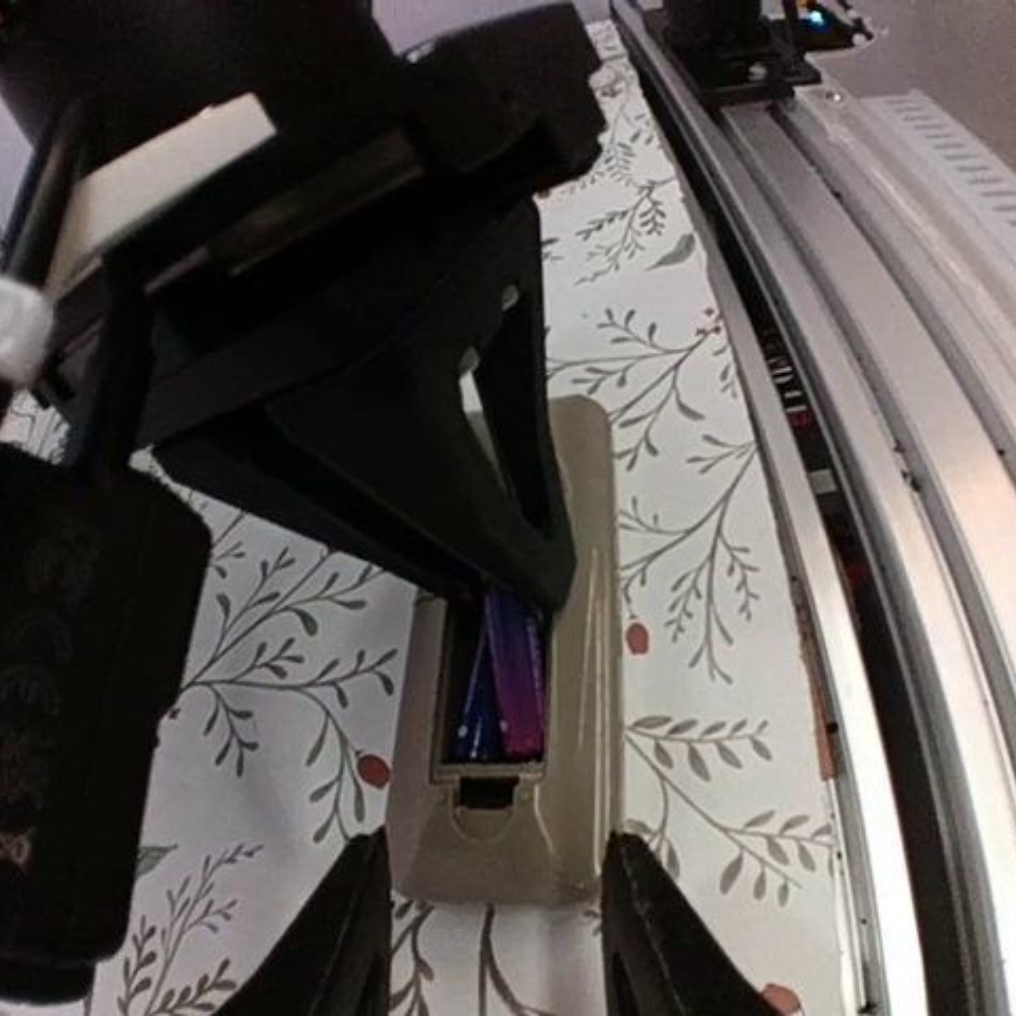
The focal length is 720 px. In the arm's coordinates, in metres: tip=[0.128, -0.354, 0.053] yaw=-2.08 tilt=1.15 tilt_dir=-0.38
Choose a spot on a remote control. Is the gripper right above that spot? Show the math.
Remote control: pixel (576, 636)
Where the gripper would land: (549, 894)
Gap right in the picture ≈ 0.008 m
Gap up in the picture ≈ 0.051 m
Picture right, in the arm's axes = (cos(yaw), sin(yaw)) = (cos(-2.08), sin(-2.08)) = (-0.487, -0.873)
Picture up, in the arm's axes = (-sin(yaw), cos(yaw)) = (0.873, -0.487)
Move = gap right · picture right + gap up · picture up = 0.008 · (-0.487, -0.873) + 0.051 · (0.873, -0.487) = (0.041, -0.032) m
Target = tip + move = (0.128, -0.354) + (0.041, -0.032) = (0.169, -0.386) m
Length of the move = √(0.041² + (-0.032)²) = 0.052 m
Lined up (within 0.02 m)? 0.052 ≥ 0.02, so no
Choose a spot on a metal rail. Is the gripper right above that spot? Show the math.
Metal rail: pixel (926, 636)
Where the gripper would land: (549, 894)
Gap right in the picture ≈ 0.086 m
Gap up in the picture ≈ 0.047 m
Picture right, in the arm's axes = (cos(yaw), sin(yaw)) = (cos(-2.08), sin(-2.08)) = (-0.487, -0.873)
Picture up, in the arm's axes = (-sin(yaw), cos(yaw)) = (0.873, -0.487)
Move = gap right · picture right + gap up · picture up = 0.086 · (-0.487, -0.873) + 0.047 · (0.873, -0.487) = (-0.001, -0.098) m
Target = tip + move = (0.128, -0.354) + (-0.001, -0.098) = (0.127, -0.452) m
Length of the move = √((-0.001)² + (-0.098)²) = 0.098 m
Lined up (within 0.02 m)? 0.098 ≥ 0.02, so no
